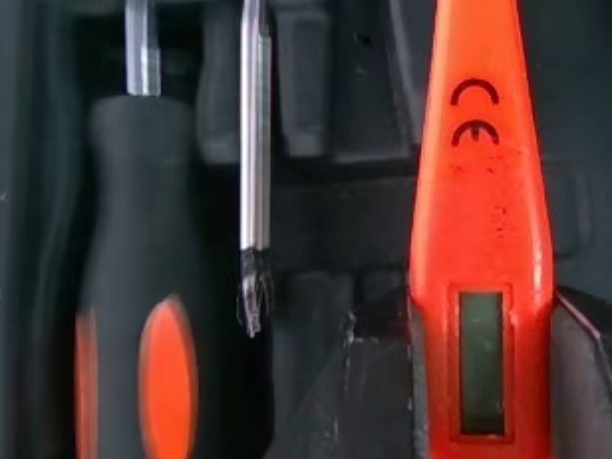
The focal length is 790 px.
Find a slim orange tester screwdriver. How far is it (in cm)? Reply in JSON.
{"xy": [473, 249], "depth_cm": 9.2}
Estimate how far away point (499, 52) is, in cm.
9.4
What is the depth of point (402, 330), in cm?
8.6
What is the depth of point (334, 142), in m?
0.15
